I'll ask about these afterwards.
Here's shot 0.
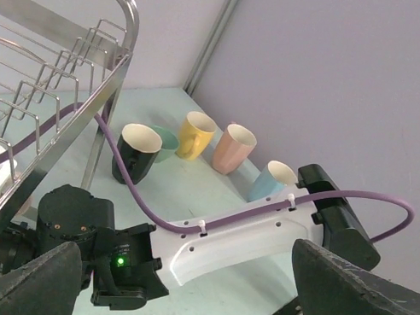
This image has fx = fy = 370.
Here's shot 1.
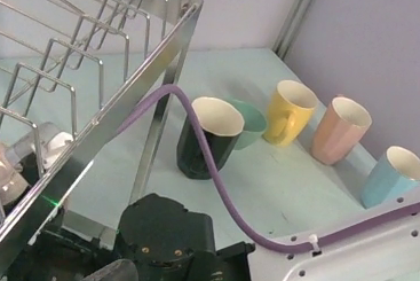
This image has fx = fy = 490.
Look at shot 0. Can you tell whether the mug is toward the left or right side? left
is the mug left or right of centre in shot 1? right
